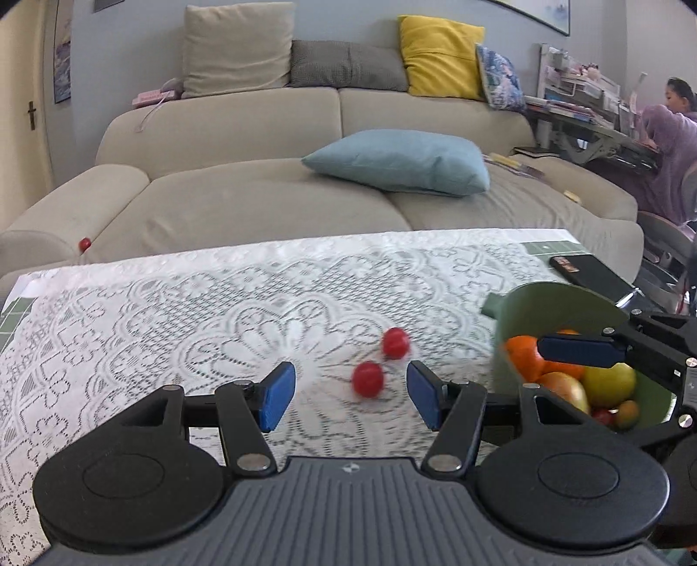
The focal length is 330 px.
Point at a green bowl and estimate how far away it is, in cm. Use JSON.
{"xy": [536, 309], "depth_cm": 29.8}
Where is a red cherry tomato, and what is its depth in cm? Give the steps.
Pixel: (369, 378)
Endpoints: (351, 380), (384, 380)
Span in the image = 384 − 351 = 33 px
Actual span ≈ 2.9 cm
Depth = focal length × actual span / span in the image = 330 × 2.9 / 33 = 29.0 cm
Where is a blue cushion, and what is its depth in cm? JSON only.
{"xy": [386, 160], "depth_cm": 71.6}
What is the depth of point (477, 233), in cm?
58.8
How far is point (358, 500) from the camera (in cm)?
4.8
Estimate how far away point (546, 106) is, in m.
1.194
